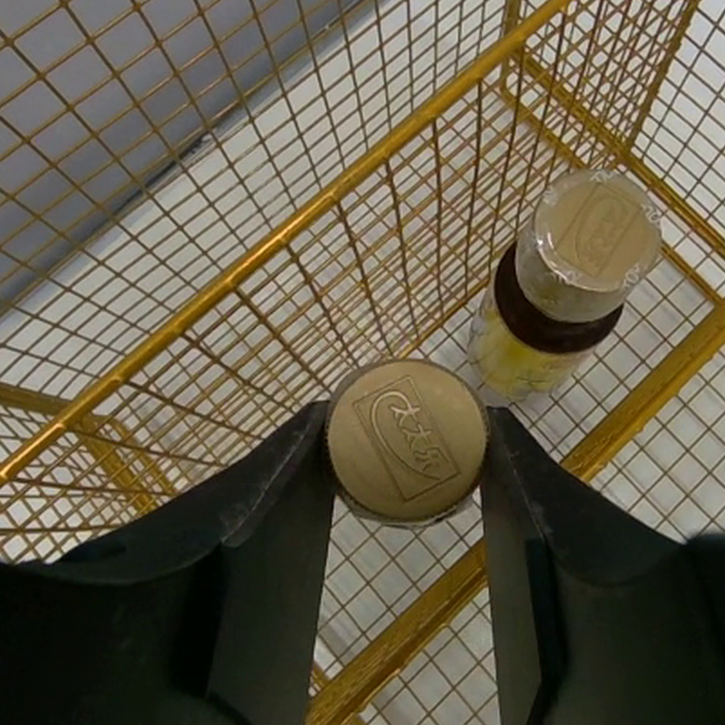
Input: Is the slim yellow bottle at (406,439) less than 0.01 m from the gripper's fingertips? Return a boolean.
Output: False
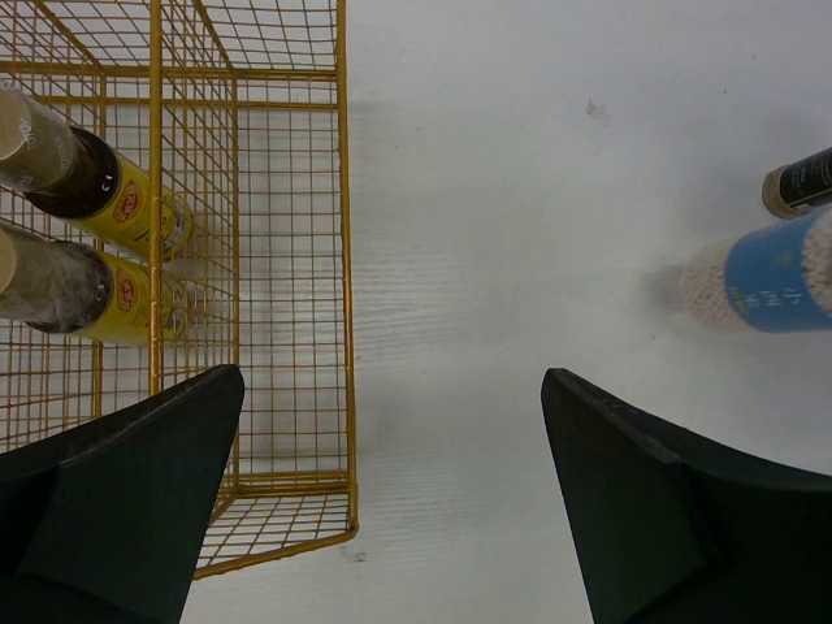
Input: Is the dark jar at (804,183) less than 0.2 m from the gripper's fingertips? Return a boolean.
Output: False
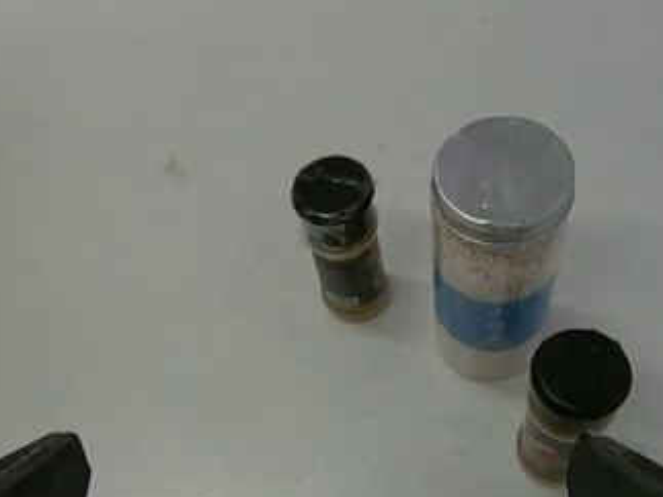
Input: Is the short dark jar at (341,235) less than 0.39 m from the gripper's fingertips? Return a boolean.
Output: True
